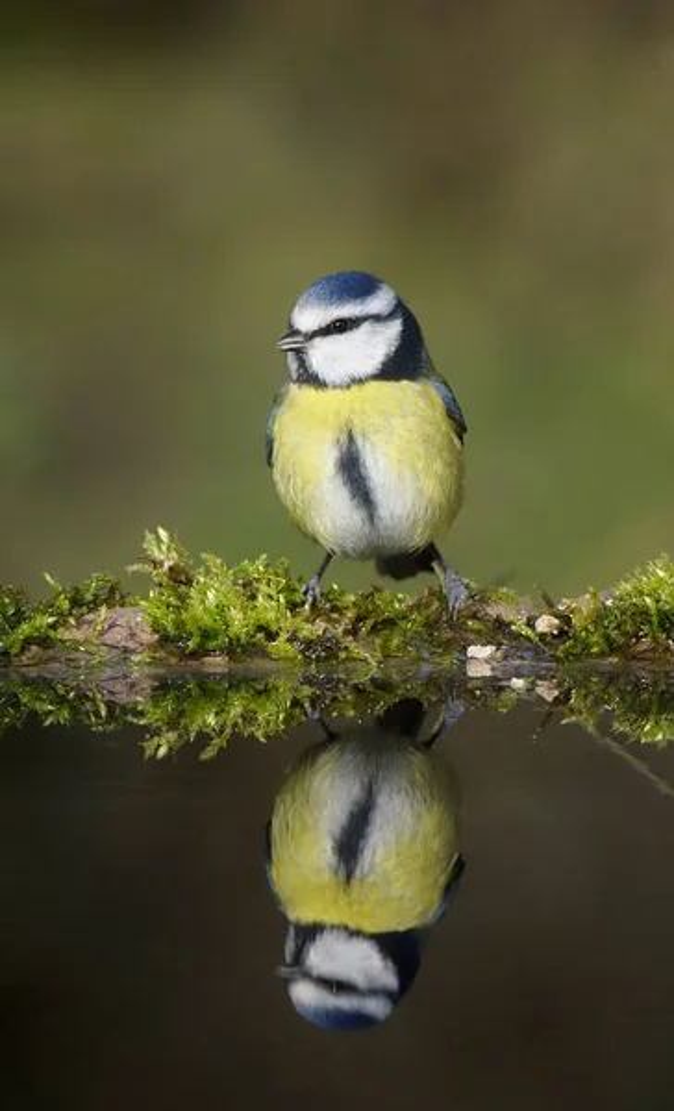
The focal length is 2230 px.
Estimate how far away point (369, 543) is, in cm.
59.4
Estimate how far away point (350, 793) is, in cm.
40.9
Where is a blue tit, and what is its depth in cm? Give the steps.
Location: (367, 434)
Edge pixels: (334, 274), (397, 578)
Size in the image = √((397 - 334)² + (578 - 274)²) = 310 px
True size ≈ 8.1 cm
Distance = focal length × true size / size in the image = 2230 × 8.1 / 310 = 58.3 cm
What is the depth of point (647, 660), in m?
0.528
